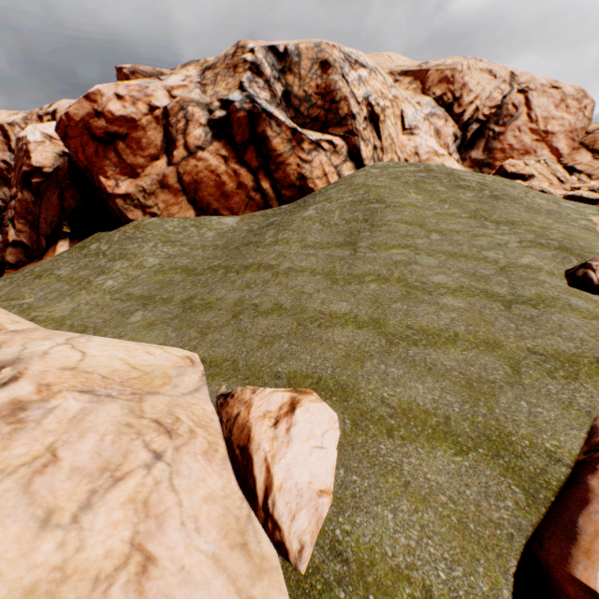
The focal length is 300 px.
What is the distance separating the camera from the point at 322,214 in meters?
20.0

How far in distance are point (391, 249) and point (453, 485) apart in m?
10.7

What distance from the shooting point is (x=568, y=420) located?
607cm

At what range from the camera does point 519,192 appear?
22.6 m

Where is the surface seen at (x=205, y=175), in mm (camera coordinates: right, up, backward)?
(-7842, 10339, -24969)

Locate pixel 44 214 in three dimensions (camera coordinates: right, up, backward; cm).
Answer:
(-2456, 816, -2884)

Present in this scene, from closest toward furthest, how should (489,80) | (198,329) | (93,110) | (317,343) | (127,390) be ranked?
(127,390) < (317,343) < (198,329) < (93,110) < (489,80)

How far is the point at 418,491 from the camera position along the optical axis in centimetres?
519

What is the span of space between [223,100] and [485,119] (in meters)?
36.8

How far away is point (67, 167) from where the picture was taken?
2978 cm

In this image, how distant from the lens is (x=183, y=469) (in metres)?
5.78

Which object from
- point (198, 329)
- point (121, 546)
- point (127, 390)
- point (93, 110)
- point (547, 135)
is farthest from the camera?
point (547, 135)

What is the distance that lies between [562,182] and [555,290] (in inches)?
1294

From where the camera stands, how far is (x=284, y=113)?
26531mm

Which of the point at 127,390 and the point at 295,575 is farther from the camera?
the point at 127,390

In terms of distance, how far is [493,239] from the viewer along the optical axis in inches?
584

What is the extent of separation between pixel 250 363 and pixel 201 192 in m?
20.8

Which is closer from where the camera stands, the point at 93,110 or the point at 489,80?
the point at 93,110

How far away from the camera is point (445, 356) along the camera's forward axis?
313 inches

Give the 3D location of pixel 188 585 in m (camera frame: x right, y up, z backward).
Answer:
(-1.50, -3.87, -4.05)

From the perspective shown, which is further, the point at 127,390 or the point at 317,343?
the point at 317,343

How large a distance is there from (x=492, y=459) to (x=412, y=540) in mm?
2243

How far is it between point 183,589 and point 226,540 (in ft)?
2.71
